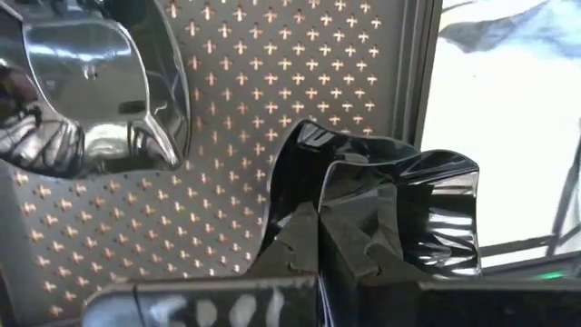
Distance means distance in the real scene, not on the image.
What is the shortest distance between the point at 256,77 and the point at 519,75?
0.197 m

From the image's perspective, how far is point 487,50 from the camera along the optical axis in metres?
0.202

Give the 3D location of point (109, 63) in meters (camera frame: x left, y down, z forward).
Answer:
(0.083, -0.046, 0.131)

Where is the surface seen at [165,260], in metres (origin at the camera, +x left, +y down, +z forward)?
(0.077, 0.057, 0.178)

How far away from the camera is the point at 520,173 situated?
9.69 inches

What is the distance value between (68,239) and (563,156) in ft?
1.231

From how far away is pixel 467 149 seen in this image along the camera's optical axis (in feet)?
0.731

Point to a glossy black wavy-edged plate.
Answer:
(399, 214)

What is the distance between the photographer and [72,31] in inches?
4.98

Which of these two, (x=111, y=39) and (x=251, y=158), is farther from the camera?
(x=251, y=158)

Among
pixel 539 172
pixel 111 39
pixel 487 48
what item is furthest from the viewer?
pixel 539 172

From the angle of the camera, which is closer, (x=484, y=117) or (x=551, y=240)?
(x=484, y=117)

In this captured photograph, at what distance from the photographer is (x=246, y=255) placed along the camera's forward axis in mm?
193

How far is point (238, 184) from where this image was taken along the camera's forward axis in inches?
7.01

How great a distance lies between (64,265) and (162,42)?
5.31 inches

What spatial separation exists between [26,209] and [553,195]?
0.393 meters

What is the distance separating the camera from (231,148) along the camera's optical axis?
172 millimetres

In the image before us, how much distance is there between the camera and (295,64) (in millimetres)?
167
